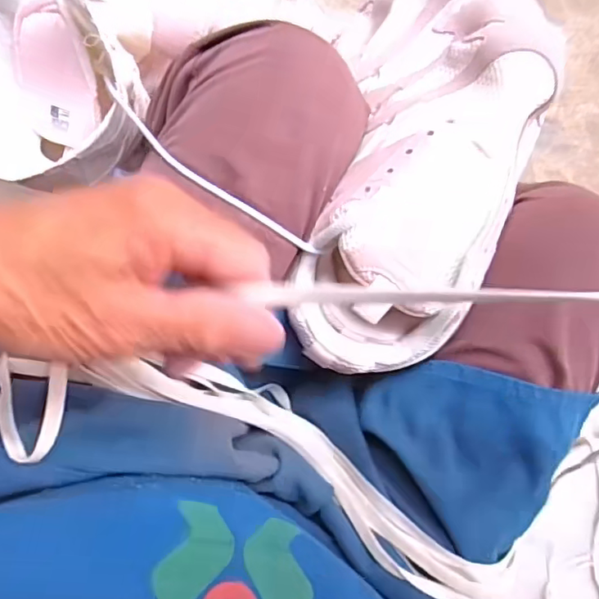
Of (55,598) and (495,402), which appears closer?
(55,598)

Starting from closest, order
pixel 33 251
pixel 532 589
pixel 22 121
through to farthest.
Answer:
1. pixel 33 251
2. pixel 22 121
3. pixel 532 589

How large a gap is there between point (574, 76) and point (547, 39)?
63.1cm

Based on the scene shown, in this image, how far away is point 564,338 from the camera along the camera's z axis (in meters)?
0.312

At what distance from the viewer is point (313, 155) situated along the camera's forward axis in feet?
0.981

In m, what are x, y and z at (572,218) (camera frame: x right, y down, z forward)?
(0.161, -0.048, 0.328)

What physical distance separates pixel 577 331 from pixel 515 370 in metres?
0.041

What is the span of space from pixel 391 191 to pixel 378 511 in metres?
0.185

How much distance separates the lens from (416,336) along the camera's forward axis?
32.6 centimetres

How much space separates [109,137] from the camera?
42.6 centimetres

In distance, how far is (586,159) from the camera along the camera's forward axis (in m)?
0.837

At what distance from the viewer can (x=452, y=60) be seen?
1.107ft

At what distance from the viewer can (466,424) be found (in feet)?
1.064

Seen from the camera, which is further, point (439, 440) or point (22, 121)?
point (22, 121)

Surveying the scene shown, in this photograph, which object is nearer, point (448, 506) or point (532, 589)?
point (448, 506)

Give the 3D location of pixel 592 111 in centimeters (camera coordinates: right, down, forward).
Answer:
(45.0, -28.9, 85.3)

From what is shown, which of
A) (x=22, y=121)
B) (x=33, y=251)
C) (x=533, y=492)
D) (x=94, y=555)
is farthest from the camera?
(x=22, y=121)

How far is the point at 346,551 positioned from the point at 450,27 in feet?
1.092

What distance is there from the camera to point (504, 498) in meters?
0.328

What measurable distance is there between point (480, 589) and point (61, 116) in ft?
2.603

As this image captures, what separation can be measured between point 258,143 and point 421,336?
14.1cm

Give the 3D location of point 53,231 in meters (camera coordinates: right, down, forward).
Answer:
(-0.077, -0.021, 0.176)

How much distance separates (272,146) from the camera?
0.295 meters
